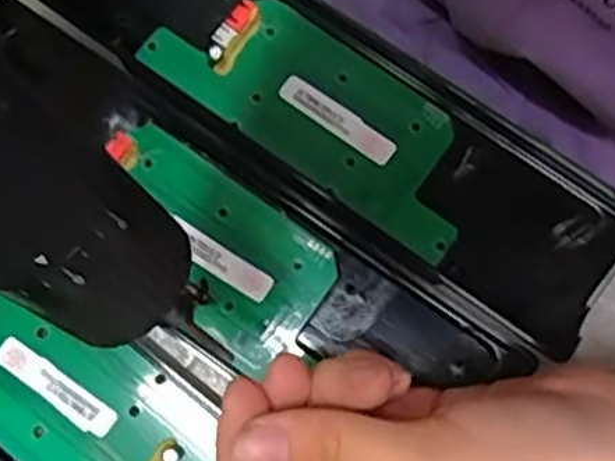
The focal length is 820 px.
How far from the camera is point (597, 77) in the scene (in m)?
0.31

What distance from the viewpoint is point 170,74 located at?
314mm

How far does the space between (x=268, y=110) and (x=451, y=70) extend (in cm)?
13.4

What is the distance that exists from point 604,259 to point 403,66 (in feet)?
0.35

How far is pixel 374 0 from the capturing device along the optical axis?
1.400 feet

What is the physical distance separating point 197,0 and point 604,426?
8.92 inches

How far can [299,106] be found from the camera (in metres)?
0.31

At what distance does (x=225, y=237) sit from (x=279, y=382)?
0.265ft

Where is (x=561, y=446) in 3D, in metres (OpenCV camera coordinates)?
(0.062, 0.053, 0.201)

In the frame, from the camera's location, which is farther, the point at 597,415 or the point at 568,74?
the point at 568,74

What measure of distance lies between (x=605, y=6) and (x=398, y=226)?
0.11 meters

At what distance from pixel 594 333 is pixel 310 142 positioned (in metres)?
0.13

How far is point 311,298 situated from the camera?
29.3 cm

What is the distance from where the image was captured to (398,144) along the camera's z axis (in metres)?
0.30

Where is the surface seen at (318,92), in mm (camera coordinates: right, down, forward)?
(4, -52, 310)

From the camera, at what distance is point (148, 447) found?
287mm

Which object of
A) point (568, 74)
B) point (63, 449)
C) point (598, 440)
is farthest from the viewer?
point (568, 74)

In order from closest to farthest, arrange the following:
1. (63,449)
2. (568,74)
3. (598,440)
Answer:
(598,440)
(63,449)
(568,74)

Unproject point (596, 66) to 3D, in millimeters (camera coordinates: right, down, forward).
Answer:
(110, -63, 309)

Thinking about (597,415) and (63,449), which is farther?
(63,449)

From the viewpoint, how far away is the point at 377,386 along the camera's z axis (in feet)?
0.74

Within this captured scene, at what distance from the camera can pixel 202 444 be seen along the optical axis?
0.944 ft

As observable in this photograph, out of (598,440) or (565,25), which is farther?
(565,25)
